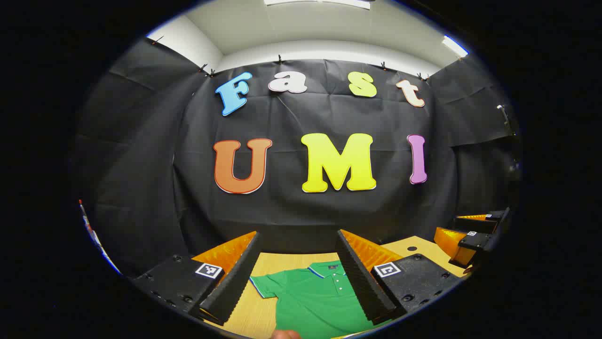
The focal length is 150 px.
What's the camera's distance to the spot at pixel (x=317, y=168)?
Maybe 669mm.
How far does the camera sit from the spot at pixel (x=389, y=80)?
It's about 786mm away.
What is the Euclidean distance between the spot at pixel (x=317, y=168) and the spot at pixel (x=389, y=80)?
About 977mm.
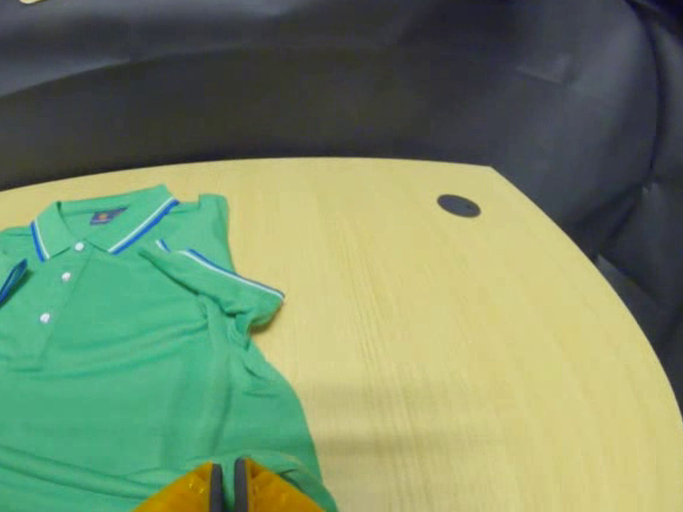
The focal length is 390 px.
What's the camera's distance to the spot at pixel (x=521, y=397)?
Maybe 230mm.
How far does the camera sit from the spot at pixel (x=57, y=499)?
It's about 119mm away.
What is the Euclidean distance between the spot at pixel (x=179, y=113) and the spot at pixel (x=241, y=510)?
About 511mm.
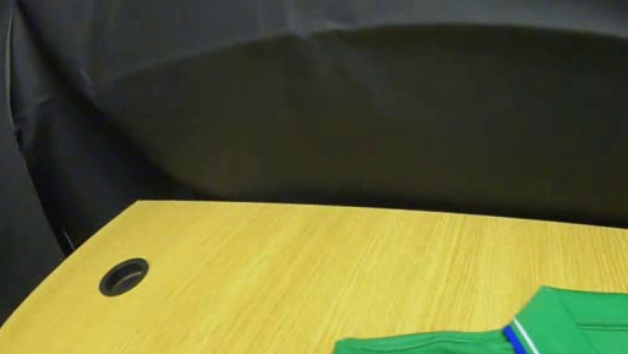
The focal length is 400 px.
What's the camera's distance to the spot at pixel (x=596, y=208)?
Maybe 254mm.
How far does the camera sit from the spot at pixel (x=130, y=309)?
It's about 269mm away.
What is the Euclidean distance between the spot at pixel (x=478, y=190) and the spot at pixel (x=596, y=208)?
About 102mm.
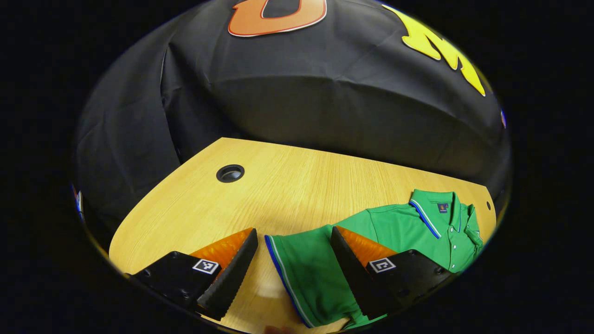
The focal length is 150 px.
What's the camera's distance to the spot at pixel (x=174, y=125)?
Maybe 351mm.
How far does the camera sit from the spot at pixel (x=361, y=209)?
It's about 182mm away.
What is the Euclidean distance between the spot at pixel (x=190, y=133) and the spot at pixel (x=174, y=125)?
About 77mm.
